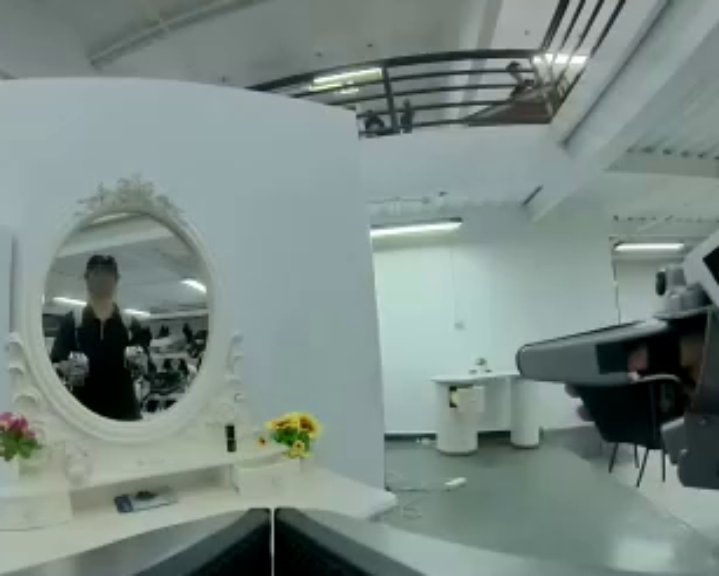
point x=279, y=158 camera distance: 51 inches
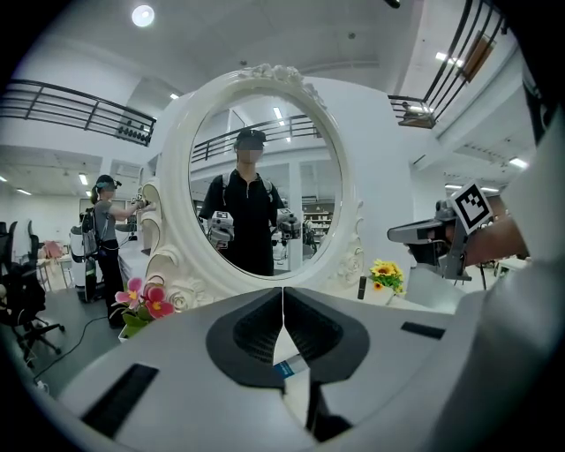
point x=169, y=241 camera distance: 8 inches
